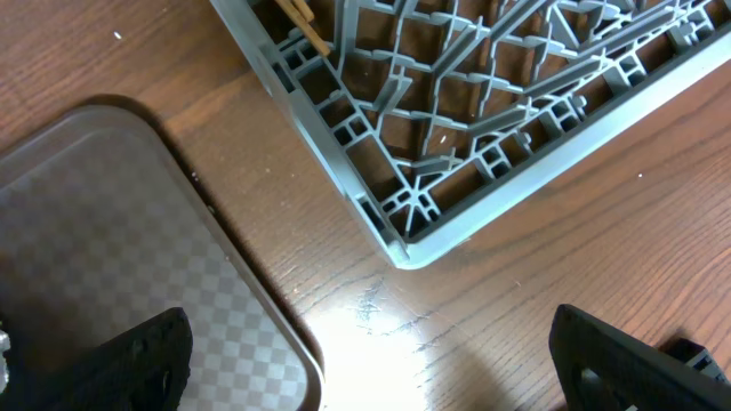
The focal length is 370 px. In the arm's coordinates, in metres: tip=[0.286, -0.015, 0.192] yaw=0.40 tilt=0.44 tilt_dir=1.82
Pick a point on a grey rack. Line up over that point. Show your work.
Grey rack: pixel (529, 138)
Where the gripper would land: (346, 248)
Error right in the picture ≈ 0.144 m
Error up in the picture ≈ 0.088 m
Picture right, in the arm's axes = (cos(yaw), sin(yaw)) = (cos(0.40), sin(0.40)) = (0.921, 0.389)
Picture up, in the arm's axes = (-sin(yaw), cos(yaw)) = (-0.389, 0.921)
Move = error right × picture right + error up × picture up = 0.144 × (0.921, 0.389) + 0.088 × (-0.389, 0.921) = (0.098, 0.137) m
Goal = tip + move = (0.286, -0.015) + (0.098, 0.137) = (0.384, 0.122) m
Length of the move = √(0.098² + 0.137²) = 0.168 m
Lined up to begin with (within 0.02 m)? 0.168 ≥ 0.02, so no
